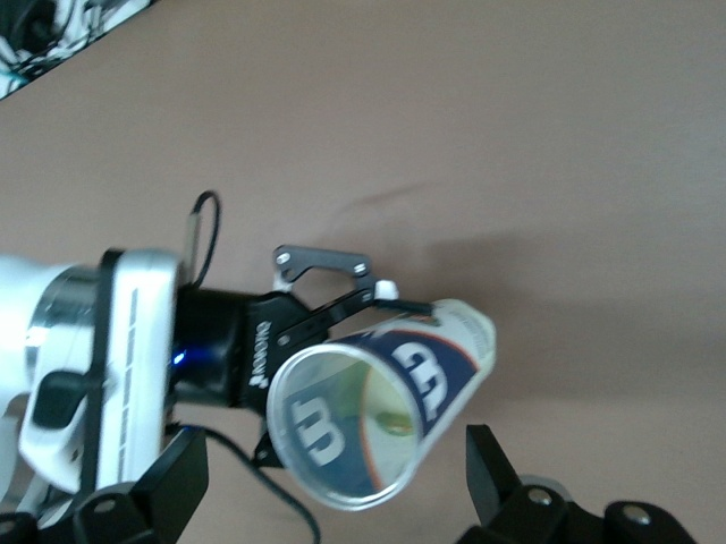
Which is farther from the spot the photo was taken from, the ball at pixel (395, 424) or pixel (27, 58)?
pixel (27, 58)
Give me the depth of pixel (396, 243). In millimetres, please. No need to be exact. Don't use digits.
three hundred ninety-eight millimetres
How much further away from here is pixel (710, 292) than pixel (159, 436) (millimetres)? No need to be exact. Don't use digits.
ninety-two millimetres
